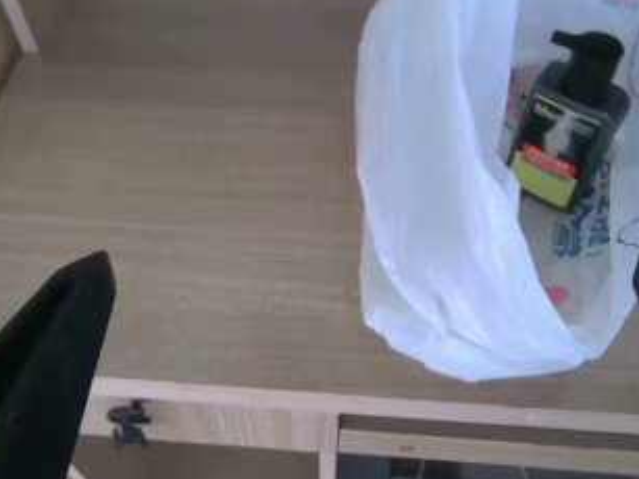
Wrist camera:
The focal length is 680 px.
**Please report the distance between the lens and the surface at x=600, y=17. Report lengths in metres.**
0.544 m

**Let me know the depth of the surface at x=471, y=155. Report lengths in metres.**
0.357 m

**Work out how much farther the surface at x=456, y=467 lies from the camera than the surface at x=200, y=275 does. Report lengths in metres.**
0.636 m

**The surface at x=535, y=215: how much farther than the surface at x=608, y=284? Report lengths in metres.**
0.131 m

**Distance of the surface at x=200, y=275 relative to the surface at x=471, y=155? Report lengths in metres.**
0.224 m

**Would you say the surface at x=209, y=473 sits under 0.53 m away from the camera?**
no

